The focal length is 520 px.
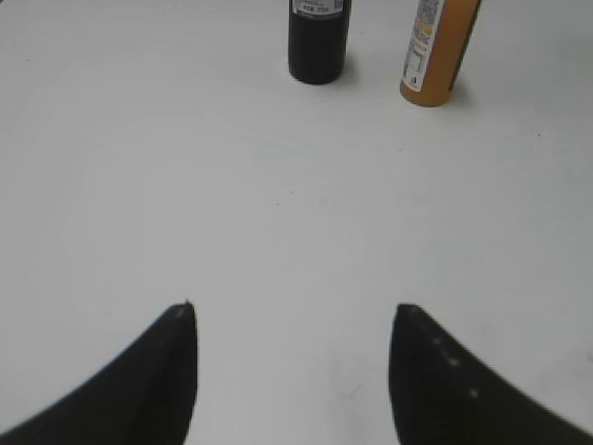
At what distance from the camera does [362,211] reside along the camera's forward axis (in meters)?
0.400

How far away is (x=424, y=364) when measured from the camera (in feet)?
0.317

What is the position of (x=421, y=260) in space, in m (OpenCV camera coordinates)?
(0.089, 0.027, 0.372)

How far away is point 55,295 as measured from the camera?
1.140 ft

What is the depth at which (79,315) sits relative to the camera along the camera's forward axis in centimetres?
33.8

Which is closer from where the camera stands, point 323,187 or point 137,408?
point 137,408

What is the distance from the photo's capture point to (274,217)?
394 millimetres

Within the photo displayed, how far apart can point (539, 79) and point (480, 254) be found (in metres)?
0.243

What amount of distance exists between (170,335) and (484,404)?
56 millimetres

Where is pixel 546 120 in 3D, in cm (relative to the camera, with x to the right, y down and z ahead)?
(22.6, -9.3, 47.6)

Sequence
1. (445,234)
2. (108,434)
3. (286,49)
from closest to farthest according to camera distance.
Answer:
(108,434)
(445,234)
(286,49)

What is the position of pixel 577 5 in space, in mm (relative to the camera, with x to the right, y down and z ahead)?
(330, -255, 615)

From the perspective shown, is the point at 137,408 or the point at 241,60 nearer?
the point at 137,408

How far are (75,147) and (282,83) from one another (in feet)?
0.655

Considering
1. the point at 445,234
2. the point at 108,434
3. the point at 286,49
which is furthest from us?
the point at 286,49

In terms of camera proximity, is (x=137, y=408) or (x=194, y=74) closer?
(x=137, y=408)

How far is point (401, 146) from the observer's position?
449 millimetres

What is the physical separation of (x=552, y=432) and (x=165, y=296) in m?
0.303

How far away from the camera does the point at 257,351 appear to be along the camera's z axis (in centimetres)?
32.5

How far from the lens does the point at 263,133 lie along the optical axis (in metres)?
0.456

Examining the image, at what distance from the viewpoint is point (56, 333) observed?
330 millimetres

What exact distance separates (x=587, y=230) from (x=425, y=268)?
0.131 meters

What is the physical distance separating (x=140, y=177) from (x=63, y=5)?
29.9 cm
